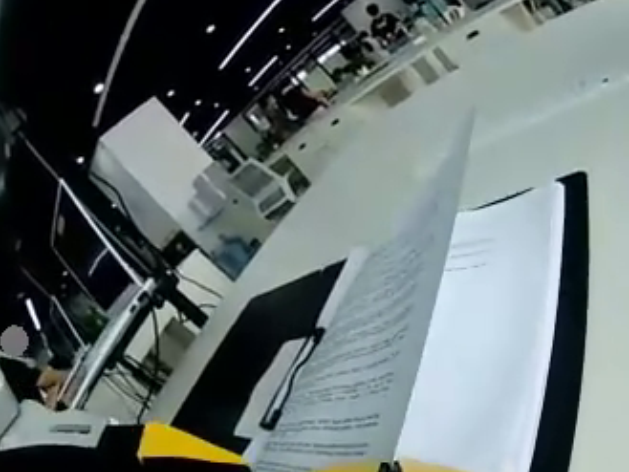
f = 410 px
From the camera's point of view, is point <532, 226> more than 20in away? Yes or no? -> No.
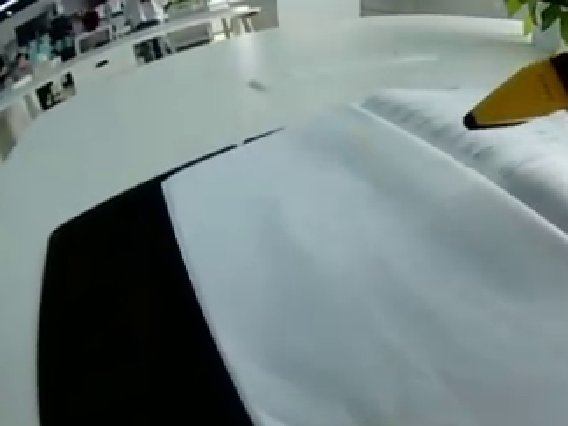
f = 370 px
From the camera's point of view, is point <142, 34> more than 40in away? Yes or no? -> Yes.
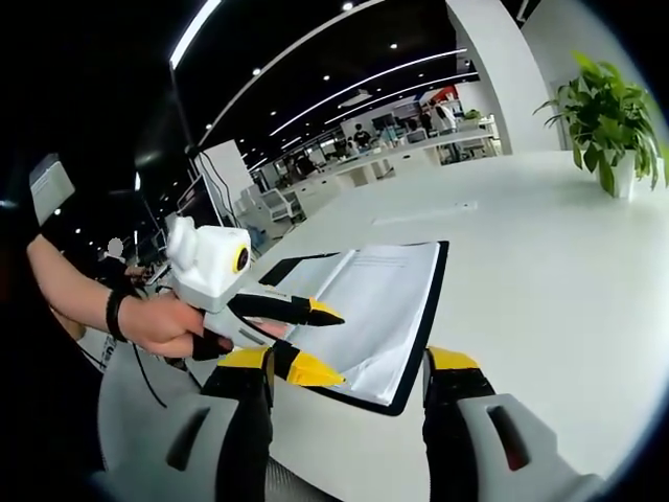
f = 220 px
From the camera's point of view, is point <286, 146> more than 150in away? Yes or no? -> Yes.
